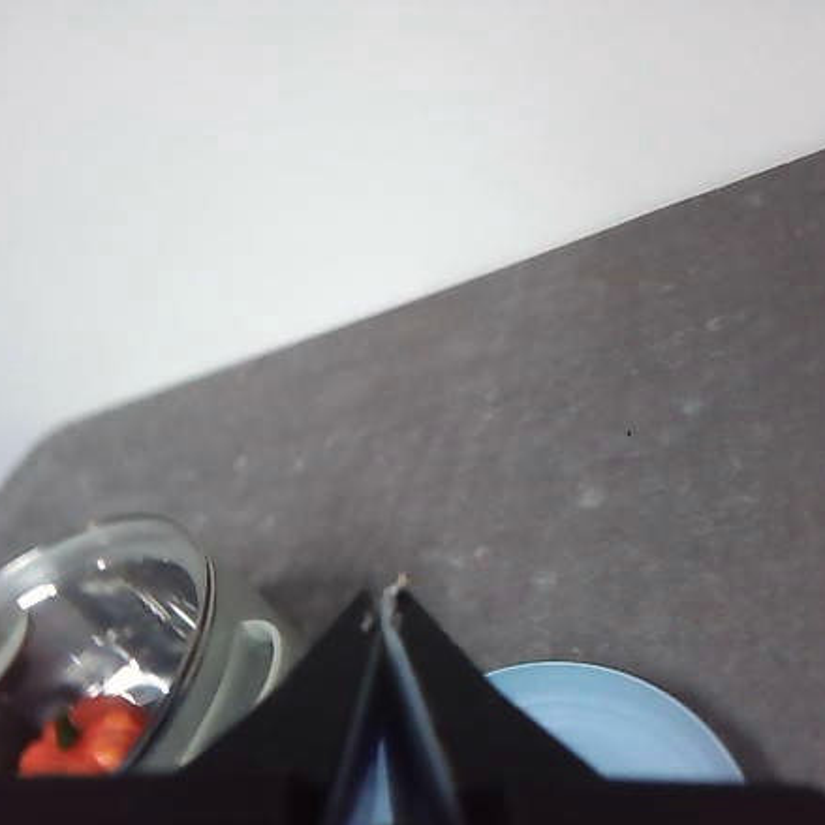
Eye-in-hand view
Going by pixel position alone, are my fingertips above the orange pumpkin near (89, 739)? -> yes
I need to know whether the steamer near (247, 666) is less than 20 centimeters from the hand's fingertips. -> no
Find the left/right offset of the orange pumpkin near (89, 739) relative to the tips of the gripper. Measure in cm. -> left by 14.3 centimeters
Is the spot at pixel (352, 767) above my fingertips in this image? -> no
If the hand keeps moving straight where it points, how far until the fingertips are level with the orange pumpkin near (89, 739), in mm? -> 220 millimeters
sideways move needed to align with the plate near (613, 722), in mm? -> right by 105 millimeters
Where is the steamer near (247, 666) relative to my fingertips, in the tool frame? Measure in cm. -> left by 6.1 centimeters, down by 15.8 centimeters, forward by 20.7 centimeters
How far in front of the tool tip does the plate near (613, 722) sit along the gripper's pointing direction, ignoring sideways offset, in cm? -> 20.1 centimeters
